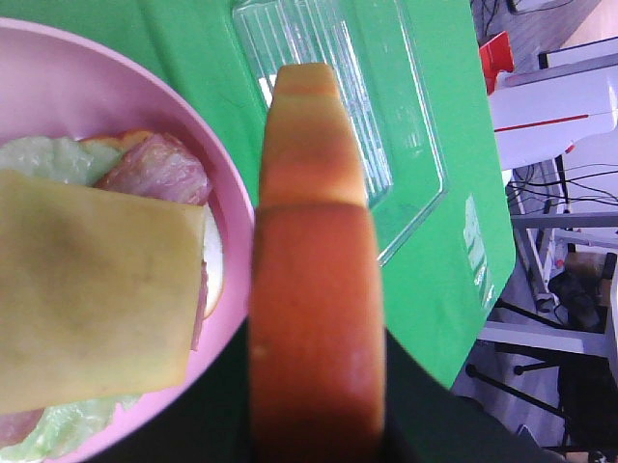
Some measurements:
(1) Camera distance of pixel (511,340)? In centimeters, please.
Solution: 195.5 cm
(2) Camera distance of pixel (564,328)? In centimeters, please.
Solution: 217.5 cm
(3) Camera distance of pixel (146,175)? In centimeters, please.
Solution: 20.6 cm
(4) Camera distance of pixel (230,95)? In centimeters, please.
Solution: 28.7 cm
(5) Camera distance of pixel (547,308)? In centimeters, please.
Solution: 305.4 cm
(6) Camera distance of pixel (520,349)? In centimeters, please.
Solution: 221.3 cm
